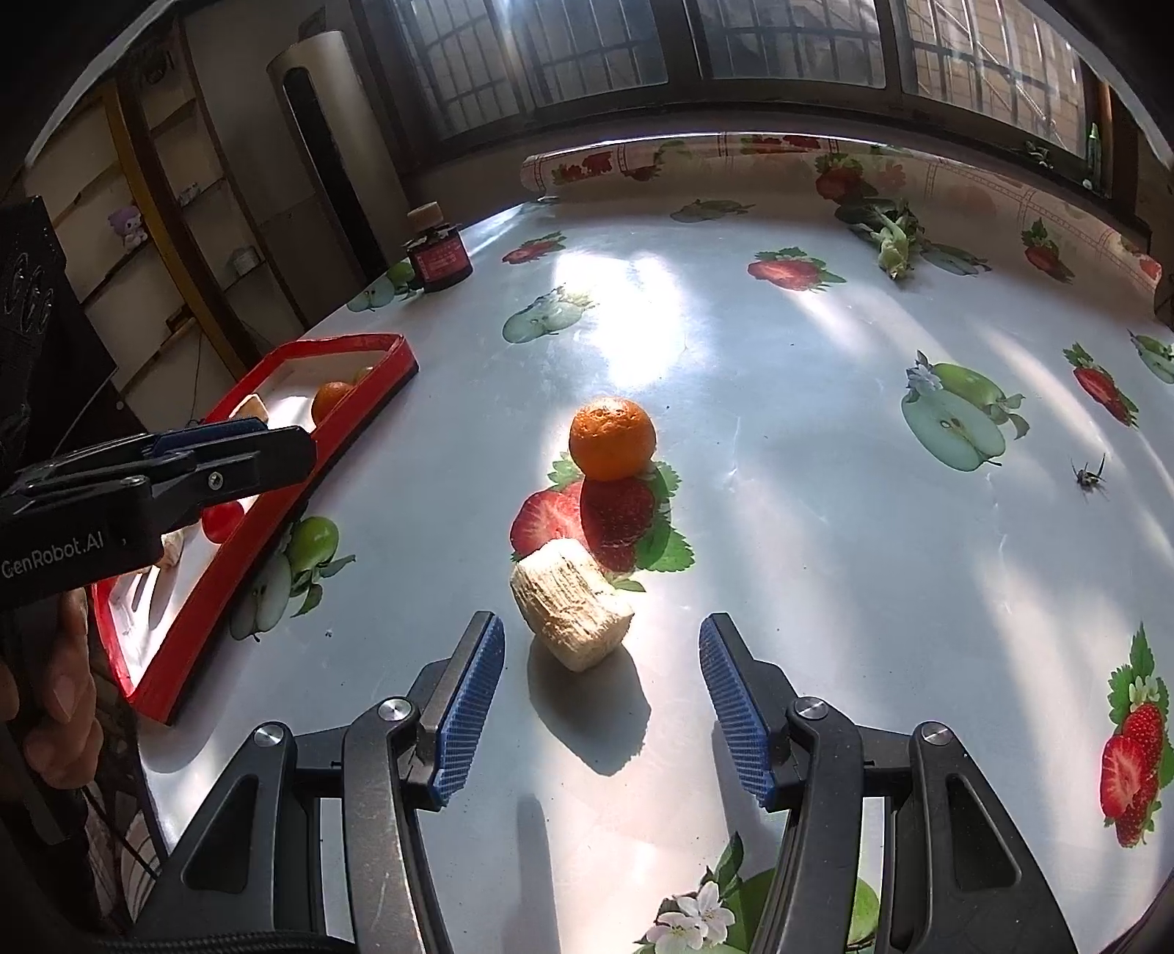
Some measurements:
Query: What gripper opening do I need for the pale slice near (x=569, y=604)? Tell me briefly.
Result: 27 mm or so.
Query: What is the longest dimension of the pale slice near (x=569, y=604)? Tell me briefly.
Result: 39 mm, roughly.
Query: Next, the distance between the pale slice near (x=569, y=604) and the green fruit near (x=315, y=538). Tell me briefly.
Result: Estimated: 166 mm.
